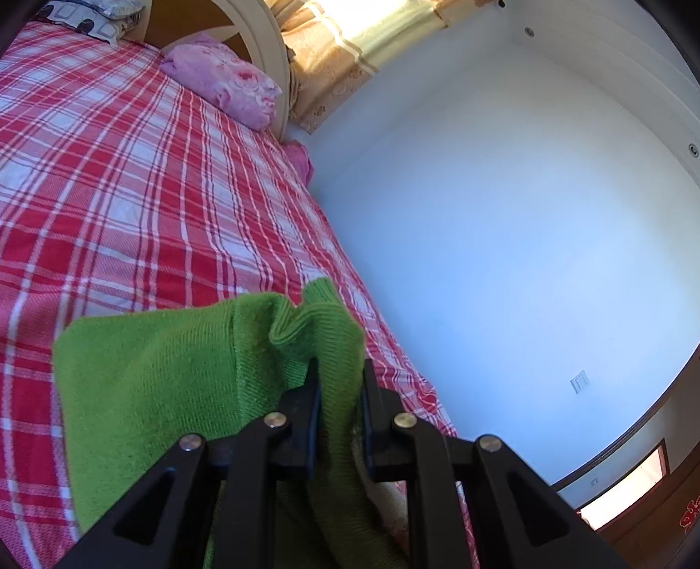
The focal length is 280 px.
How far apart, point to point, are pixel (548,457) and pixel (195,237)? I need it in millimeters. 1597 millimeters
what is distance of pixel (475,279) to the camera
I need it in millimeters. 1311 millimeters
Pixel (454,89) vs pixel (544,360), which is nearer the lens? pixel (544,360)
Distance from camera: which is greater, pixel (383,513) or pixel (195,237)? pixel (195,237)
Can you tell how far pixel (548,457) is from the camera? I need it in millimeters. 898 millimeters
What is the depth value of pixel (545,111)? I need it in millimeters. 1188 millimeters
